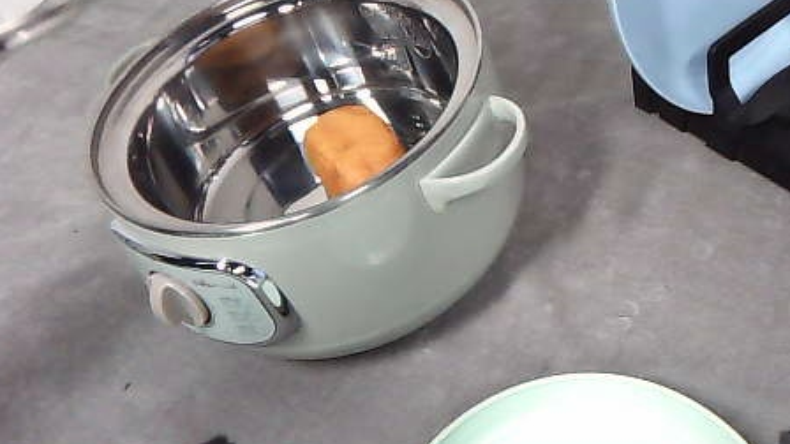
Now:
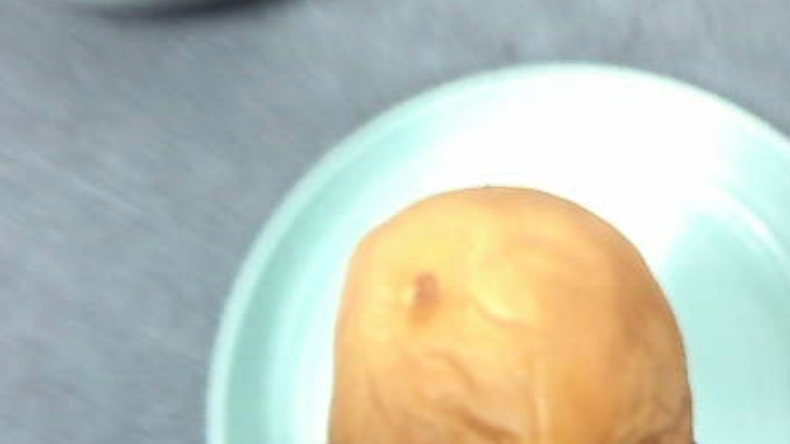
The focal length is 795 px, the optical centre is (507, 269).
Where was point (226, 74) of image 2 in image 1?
[377, 393]
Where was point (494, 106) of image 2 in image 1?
[535, 400]
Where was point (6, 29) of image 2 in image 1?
[248, 375]
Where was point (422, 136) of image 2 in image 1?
[493, 419]
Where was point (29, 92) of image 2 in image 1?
[260, 411]
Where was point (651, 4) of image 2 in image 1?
[629, 337]
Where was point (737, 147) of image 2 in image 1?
[680, 415]
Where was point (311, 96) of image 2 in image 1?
[427, 402]
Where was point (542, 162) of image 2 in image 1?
[566, 432]
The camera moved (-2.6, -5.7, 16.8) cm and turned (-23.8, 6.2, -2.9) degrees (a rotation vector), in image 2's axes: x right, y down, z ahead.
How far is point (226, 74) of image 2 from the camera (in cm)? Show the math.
Same point in image 1: (377, 393)
Lens distortion: small
With the camera's turn undone = (377, 393) rotated by (23.8, -6.2, 2.9) degrees = (283, 46)
Parallax in x = 283 - 226 = 57 px
Pixels from centre = 283 - 507 = -224 px
Depth = (focal length * move right - pixels from centre * move ahead) / parallax = (795 * (-2.6) - (-224) * 16.8) / 57 = (-2067 - (-3763.2)) / 57 = 1696.2 / 57 = 29.8 cm
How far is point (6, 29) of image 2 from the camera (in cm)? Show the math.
Same point in image 1: (248, 375)
Lens distortion: small
With the camera's turn undone = (248, 375) rotated by (23.8, -6.2, 2.9) degrees = (140, 18)
Parallax in x = 140 - 6 = 134 px
Pixels from centre = 140 - 507 = -367 px
Depth = (focal length * move right - pixels from centre * move ahead) / parallax = (795 * (-2.6) - (-367) * 16.8) / 134 = (-2067 - (-6165.6)) / 134 = 4098.6 / 134 = 30.6 cm
